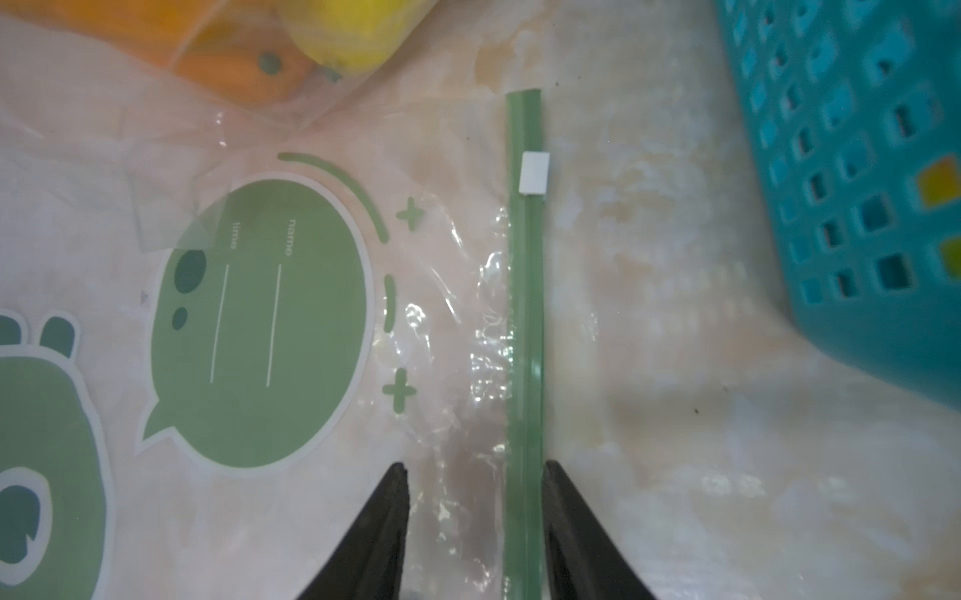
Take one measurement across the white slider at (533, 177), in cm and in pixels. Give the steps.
Actual size ~ 1.5 cm
Opposite edges: (532, 195), (536, 151)
Size in the image = sqrt((536 - 532)**2 + (195 - 151)**2) = 44 px
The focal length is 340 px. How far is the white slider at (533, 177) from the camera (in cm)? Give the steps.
Depth = focal length * actual size / size in the image = 340 * 1.5 / 44 = 11.6 cm
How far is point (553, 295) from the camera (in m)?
0.115
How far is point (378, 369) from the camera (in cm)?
12.3
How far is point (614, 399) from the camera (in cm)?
10.7
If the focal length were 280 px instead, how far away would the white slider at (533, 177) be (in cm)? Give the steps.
Depth = focal length * actual size / size in the image = 280 * 1.5 / 44 = 9.5 cm
